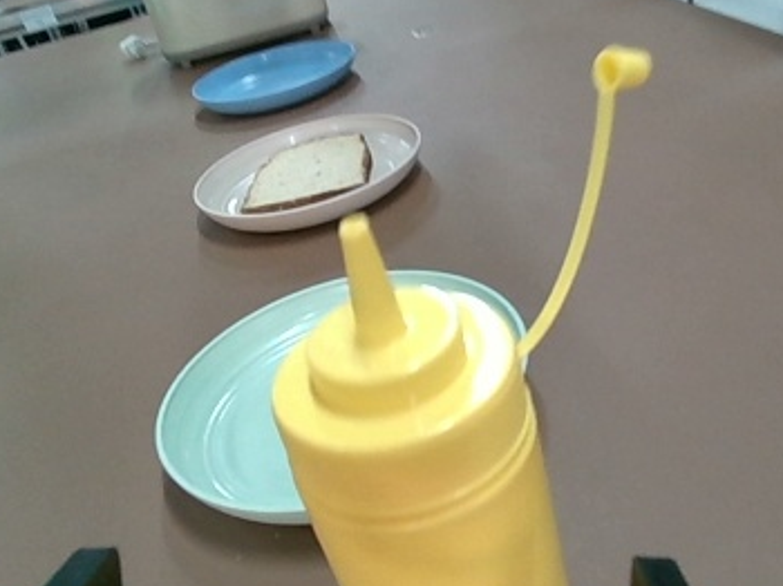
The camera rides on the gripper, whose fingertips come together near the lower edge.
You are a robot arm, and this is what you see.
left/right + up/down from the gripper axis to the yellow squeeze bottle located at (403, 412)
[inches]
right: 0.1 in, then up: 1.0 in
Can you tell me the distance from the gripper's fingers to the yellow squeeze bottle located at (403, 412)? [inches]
1.4 in
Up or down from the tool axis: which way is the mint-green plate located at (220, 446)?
down
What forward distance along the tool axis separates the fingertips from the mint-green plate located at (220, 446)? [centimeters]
27.6 cm
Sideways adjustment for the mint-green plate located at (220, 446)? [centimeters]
left: 10.0 cm
